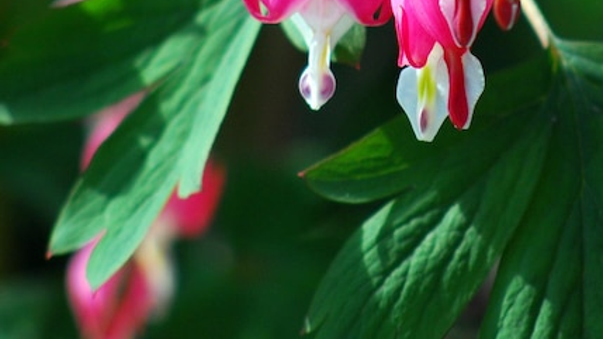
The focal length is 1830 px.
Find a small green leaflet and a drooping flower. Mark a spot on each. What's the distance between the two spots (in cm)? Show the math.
Small green leaflet: pixel (156, 145), depth ≈ 27.0 cm
Drooping flower: pixel (444, 14), depth ≈ 22.3 cm
Gap across the image ≈ 4.6 cm
Depth gap = 27.0 − 22.3 = 4.7 cm
Distance = √(gap across the image² + depth gap²) = √(4.6² + 4.7²) = 6.6 cm
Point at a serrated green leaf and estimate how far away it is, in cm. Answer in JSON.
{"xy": [428, 228], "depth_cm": 25.0}
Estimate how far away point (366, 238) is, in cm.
25.1
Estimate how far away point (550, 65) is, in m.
0.267
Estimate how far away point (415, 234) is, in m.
0.249
